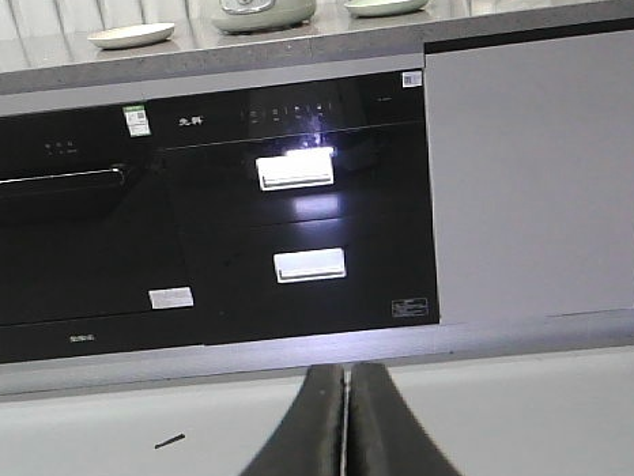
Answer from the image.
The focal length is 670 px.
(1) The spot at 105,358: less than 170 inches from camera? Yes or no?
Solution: yes
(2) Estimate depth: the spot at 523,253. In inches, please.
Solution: 60.6 inches
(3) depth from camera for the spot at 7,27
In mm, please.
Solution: 2015 millimetres
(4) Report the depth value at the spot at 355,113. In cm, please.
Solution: 142.3 centimetres
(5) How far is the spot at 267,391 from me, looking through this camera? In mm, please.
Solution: 1667 millimetres
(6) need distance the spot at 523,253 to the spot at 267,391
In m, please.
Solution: 0.702 metres
